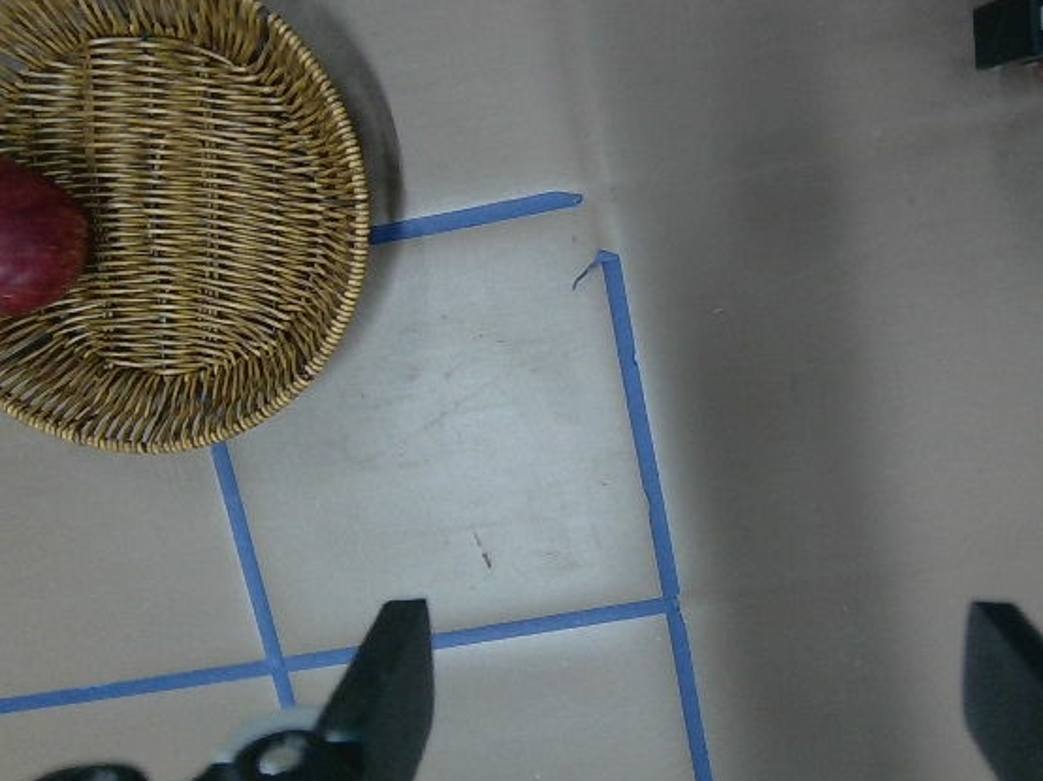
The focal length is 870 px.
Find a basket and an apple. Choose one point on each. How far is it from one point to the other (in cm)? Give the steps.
Basket: pixel (160, 93), depth ≈ 44.7 cm
Apple: pixel (44, 224), depth ≈ 41.5 cm
Gap in the image plane ≈ 8.2 cm
Depth gap = 44.7 - 41.5 = 3.2 cm
Distance = √(gap in the image plane² + depth gap²) = √(8.2² + 3.2²) = 8.8 cm
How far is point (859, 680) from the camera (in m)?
0.498
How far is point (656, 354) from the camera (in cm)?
47.0
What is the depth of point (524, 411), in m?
0.476
